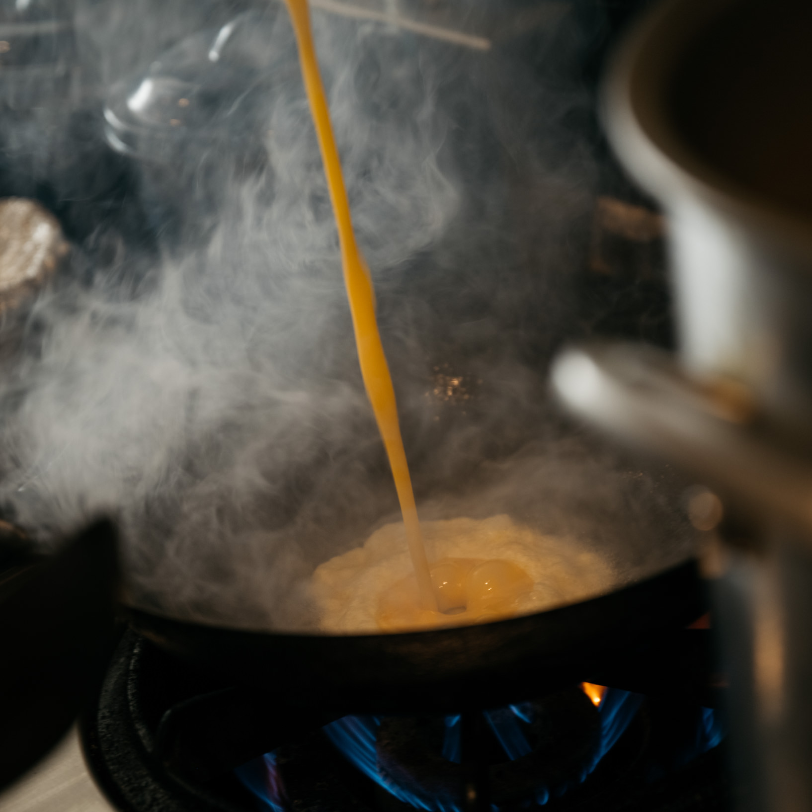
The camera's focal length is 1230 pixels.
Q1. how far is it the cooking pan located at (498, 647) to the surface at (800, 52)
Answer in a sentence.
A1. From the cooking pan located at (498, 647) to the surface at (800, 52) it is 10.4 inches.

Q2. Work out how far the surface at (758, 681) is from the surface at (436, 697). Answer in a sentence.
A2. In the real scene, the surface at (758, 681) and the surface at (436, 697) are separated by 6.7 inches, point to point.

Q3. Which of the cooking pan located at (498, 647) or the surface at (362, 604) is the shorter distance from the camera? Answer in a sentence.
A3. In the depth comparison of the cooking pan located at (498, 647) and the surface at (362, 604), the closer one is the cooking pan located at (498, 647).

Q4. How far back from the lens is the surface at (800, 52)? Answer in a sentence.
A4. The camera is separated from the surface at (800, 52) by 17.3 inches.

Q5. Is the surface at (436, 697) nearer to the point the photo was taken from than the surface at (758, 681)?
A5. No

